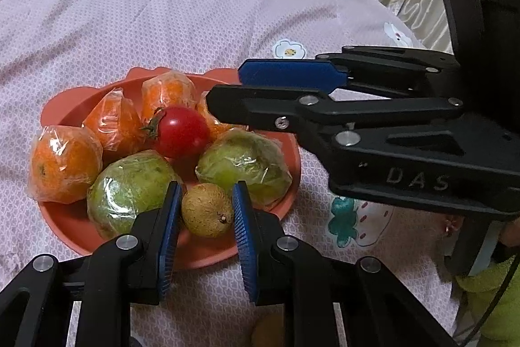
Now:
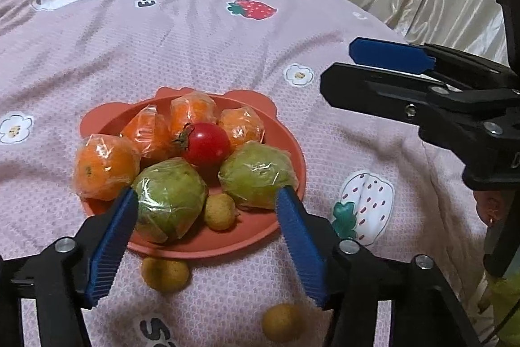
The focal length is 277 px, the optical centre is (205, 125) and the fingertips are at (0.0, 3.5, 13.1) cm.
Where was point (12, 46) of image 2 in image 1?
out of view
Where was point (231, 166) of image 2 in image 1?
[211, 160]
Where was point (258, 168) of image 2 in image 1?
[243, 163]
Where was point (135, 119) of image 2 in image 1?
[99, 106]
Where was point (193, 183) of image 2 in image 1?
[166, 181]
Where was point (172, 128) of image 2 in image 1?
[144, 114]
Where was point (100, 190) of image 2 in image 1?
[57, 192]
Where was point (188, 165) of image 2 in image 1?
[161, 159]
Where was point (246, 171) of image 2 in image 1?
[228, 165]
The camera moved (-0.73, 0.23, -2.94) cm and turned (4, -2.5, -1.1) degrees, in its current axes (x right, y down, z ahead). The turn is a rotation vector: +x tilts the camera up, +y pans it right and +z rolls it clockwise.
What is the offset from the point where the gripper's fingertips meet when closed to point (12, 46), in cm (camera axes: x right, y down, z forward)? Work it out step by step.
Match in image 1: out of view, so can't triangulate
Estimated depth ≈ 24.1 cm
Right of the camera ≈ -21.3 cm
Down from the camera ≈ -8.7 cm
Offset = (right, down, depth) - fingertips = (-21.3, -8.7, 24.1) - (0.0, 3.5, 13.1) = (-21.3, -12.2, 11.0) cm
Between the fingers? no
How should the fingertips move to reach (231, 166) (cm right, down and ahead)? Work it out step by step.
Match in image 1: (211, 160)
Lens distortion: small
Corrected for the turn = (211, 160) rotated by (-4, 2.5, 1.1) degrees = (222, 180)
Parallax in y = 180 - 166 = 14 px
Pixels from centre = 180 - 125 = 55 px
Depth = (focal length * move down - pixels from centre * move ahead) / parallax = (277 * 0.23 - 55 * (-2.94)) / 14 = (63.71 - (-161.7)) / 14 = 225.41 / 14 = 16.1 cm
Right of the camera = (x - centre x) * depth / focal length = (231 - 205) * 16.1 / 277 = 1.5 cm
Down from the camera = (y - centre y) * depth / focal length = (166 - 125) * 16.1 / 277 = 2.4 cm
Offset = (right, down, depth) - fingertips = (1.5, 2.4, 16.1) - (0.0, 3.5, 13.1) = (1.5, -1.1, 3.0) cm
Between the fingers? no
